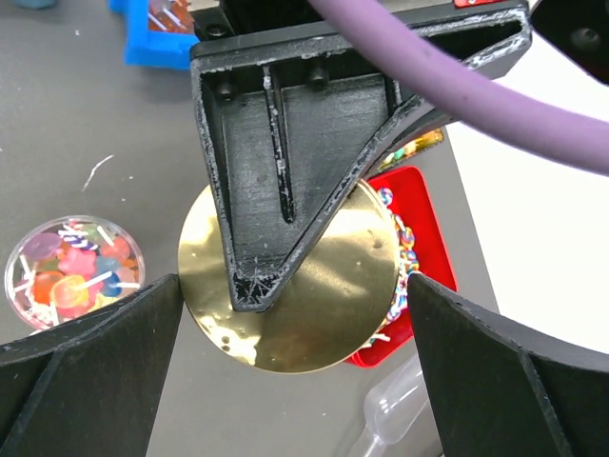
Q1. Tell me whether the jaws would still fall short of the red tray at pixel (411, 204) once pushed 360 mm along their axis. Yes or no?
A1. no

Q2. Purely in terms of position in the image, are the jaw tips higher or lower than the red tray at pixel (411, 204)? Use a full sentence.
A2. The jaw tips are lower in the image.

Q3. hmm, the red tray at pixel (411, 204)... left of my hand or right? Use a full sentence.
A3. To reach the red tray at pixel (411, 204), the hand has to go right.

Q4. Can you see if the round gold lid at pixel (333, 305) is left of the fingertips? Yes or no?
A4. no

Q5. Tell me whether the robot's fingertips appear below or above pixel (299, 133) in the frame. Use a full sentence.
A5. In the frame, the robot's fingertips are below pixel (299, 133).

